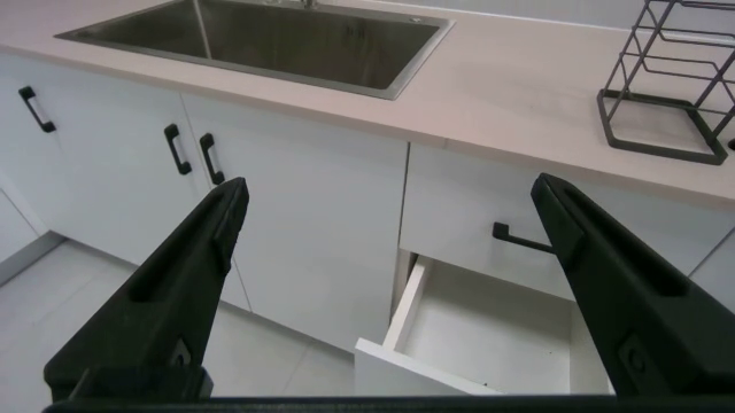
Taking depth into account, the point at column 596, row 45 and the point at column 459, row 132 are 19 inches apart.
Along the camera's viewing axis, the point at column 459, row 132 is 18 inches out.
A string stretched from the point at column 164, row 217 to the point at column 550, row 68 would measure 33 inches.
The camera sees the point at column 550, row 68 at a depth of 25 inches.
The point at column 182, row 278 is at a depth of 3 inches.
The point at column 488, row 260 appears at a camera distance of 23 inches.
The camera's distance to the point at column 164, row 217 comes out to 33 inches.
